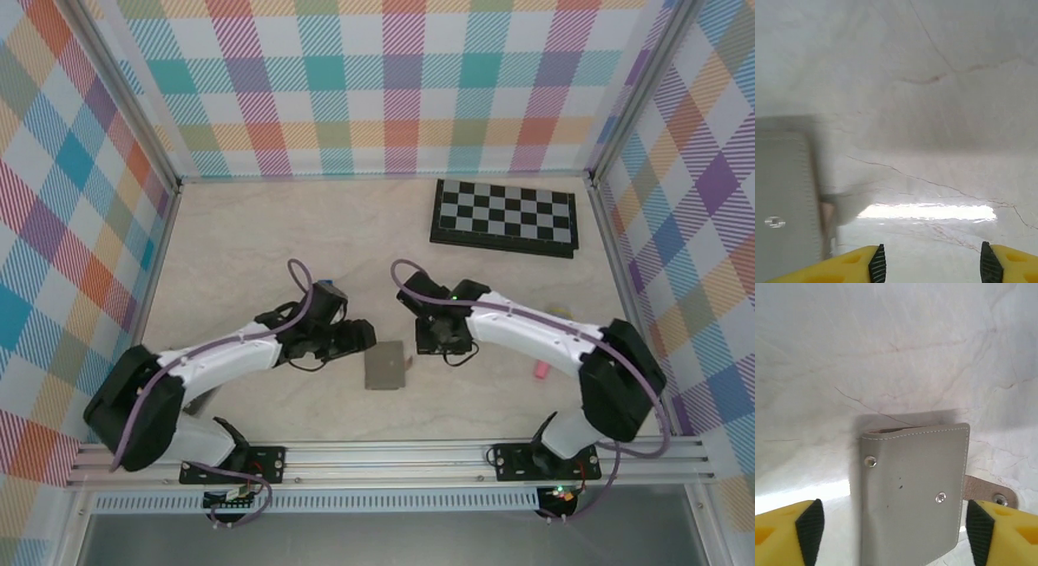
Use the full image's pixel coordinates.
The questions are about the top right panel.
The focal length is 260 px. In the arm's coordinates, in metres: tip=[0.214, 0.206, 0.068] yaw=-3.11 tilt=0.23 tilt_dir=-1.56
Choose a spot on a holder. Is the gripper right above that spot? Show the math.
Holder: pixel (763, 205)
Where the gripper would land: (931, 192)
Error right in the picture ≈ -0.098 m
Error up in the picture ≈ -0.004 m
Picture right, in the arm's axes = (cos(yaw), sin(yaw)) = (cos(-3.11), sin(-3.11)) = (-1.000, -0.032)
Picture up, in the arm's axes = (-sin(yaw), cos(yaw)) = (0.032, -1.000)
Move = error right × picture right + error up × picture up = -0.098 × (-1.000, -0.032) + (-0.004) × (0.032, -1.000) = (0.098, 0.007) m
Goal = tip + move = (0.214, 0.206) + (0.098, 0.007) = (0.312, 0.213) m
Distance to move = √(0.098² + 0.007²) = 0.098 m
Lined up (within 0.02 m)? 0.098 ≥ 0.02, so no
